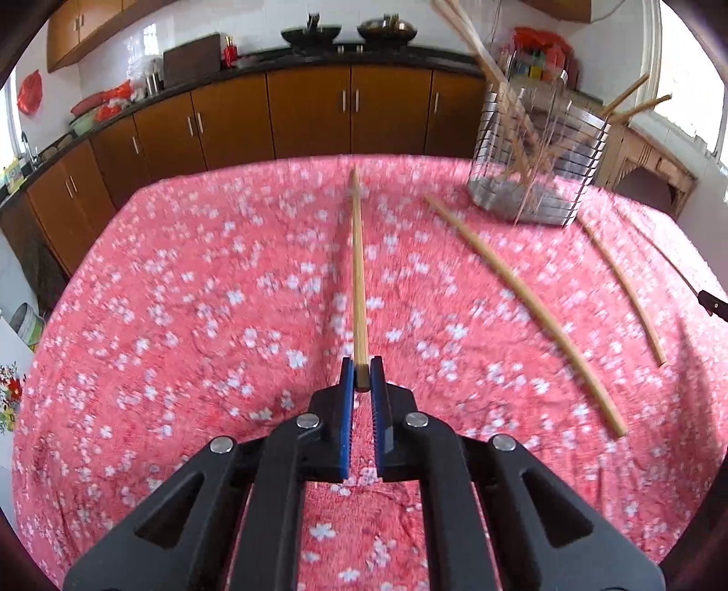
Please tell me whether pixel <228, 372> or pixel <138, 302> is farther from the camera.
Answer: pixel <138, 302>
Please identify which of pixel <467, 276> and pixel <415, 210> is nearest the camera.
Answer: pixel <467, 276>
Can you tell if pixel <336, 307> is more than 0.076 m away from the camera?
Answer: yes
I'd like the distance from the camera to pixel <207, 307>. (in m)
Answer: 0.166 m
